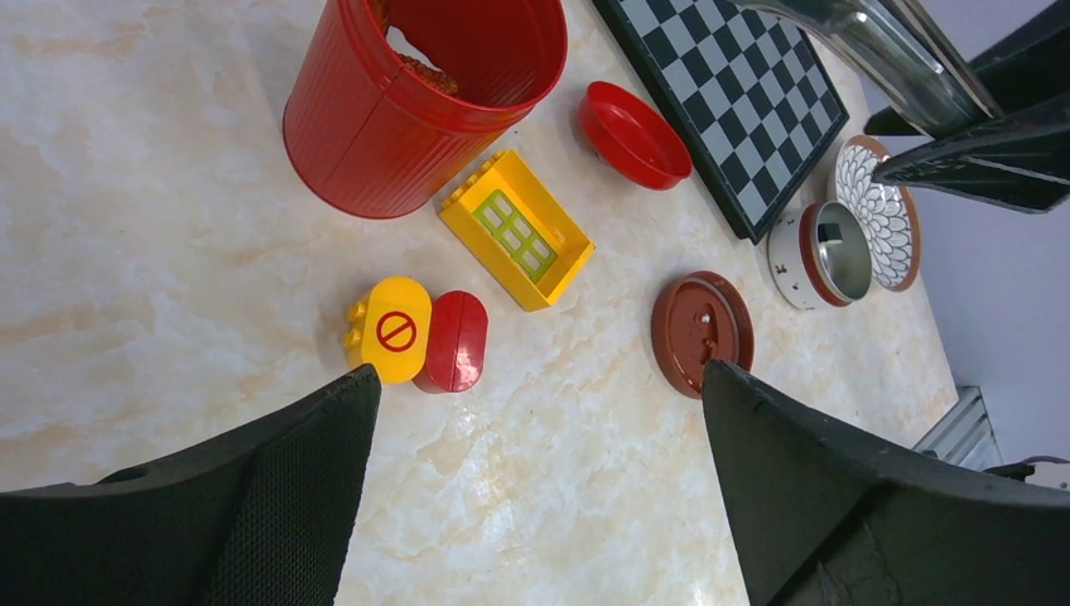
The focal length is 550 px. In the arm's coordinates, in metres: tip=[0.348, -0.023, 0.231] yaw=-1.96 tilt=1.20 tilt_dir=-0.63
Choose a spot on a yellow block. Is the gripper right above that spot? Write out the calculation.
Yellow block: pixel (384, 344)
Going straight down, the gripper lands at: (358, 415)
Error right in the picture ≈ 0.004 m
Error up in the picture ≈ 0.038 m
Picture right, in the arm's axes = (cos(yaw), sin(yaw)) = (cos(-1.96), sin(-1.96)) = (-0.379, -0.925)
Picture up, in the arm's axes = (-sin(yaw), cos(yaw)) = (0.925, -0.379)
Move = error right * picture right + error up * picture up = 0.004 * (-0.379, -0.925) + 0.038 * (0.925, -0.379) = (0.034, -0.018) m
Target = tip + move = (0.348, -0.023) + (0.034, -0.018) = (0.382, -0.041) m
Distance to move = sqrt(0.034^2 + (-0.018)^2) = 0.038 m
Lined up (within 0.02 m)? 0.038 >= 0.02, so no
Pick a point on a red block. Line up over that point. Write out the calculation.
Red block: pixel (451, 373)
Going straight down, the gripper lands at: (358, 415)
Error right in the picture ≈ 0.046 m
Error up in the picture ≈ 0.025 m
Picture right, in the arm's axes = (cos(yaw), sin(yaw)) = (cos(-1.96), sin(-1.96)) = (-0.379, -0.925)
Picture up, in the arm's axes = (-sin(yaw), cos(yaw)) = (0.925, -0.379)
Move = error right * picture right + error up * picture up = 0.046 * (-0.379, -0.925) + 0.025 * (0.925, -0.379) = (0.006, -0.052) m
Target = tip + move = (0.348, -0.023) + (0.006, -0.052) = (0.354, -0.075) m
Distance to move = sqrt(0.006^2 + (-0.052)^2) = 0.052 m
Lined up already (within 0.02 m)? 0.052 >= 0.02, so no
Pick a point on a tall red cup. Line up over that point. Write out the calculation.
Tall red cup: pixel (384, 135)
Going straight down, the gripper lands at: (358, 415)
Error right in the picture ≈ -0.024 m (as if seen from straight overhead; perspective puts the point's pixel right of the landing spot)
Error up in the picture ≈ 0.122 m
Picture right, in the arm's axes = (cos(yaw), sin(yaw)) = (cos(-1.96), sin(-1.96)) = (-0.379, -0.925)
Picture up, in the arm's axes = (-sin(yaw), cos(yaw)) = (0.925, -0.379)
Move = error right * picture right + error up * picture up = -0.024 * (-0.379, -0.925) + 0.122 * (0.925, -0.379) = (0.122, -0.024) m
Target = tip + move = (0.348, -0.023) + (0.122, -0.024) = (0.470, -0.047) m
Distance to move = sqrt(0.122^2 + (-0.024)^2) = 0.124 m
Lined up already (within 0.02 m)? 0.124 >= 0.02, so no
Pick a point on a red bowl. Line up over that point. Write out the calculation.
Red bowl: pixel (640, 138)
Going straight down, the gripper lands at: (358, 415)
Error right in the picture ≈ 0.226 m
Error up in the picture ≈ 0.255 m
Picture right, in the arm's axes = (cos(yaw), sin(yaw)) = (cos(-1.96), sin(-1.96)) = (-0.379, -0.925)
Picture up, in the arm's axes = (-sin(yaw), cos(yaw)) = (0.925, -0.379)
Move = error right * picture right + error up * picture up = 0.226 * (-0.379, -0.925) + 0.255 * (0.925, -0.379) = (0.150, -0.306) m
Target = tip + move = (0.348, -0.023) + (0.150, -0.306) = (0.498, -0.329) m
Distance to move = sqrt(0.150^2 + (-0.306)^2) = 0.341 m
Lined up already (within 0.02 m)? 0.341 >= 0.02, so no
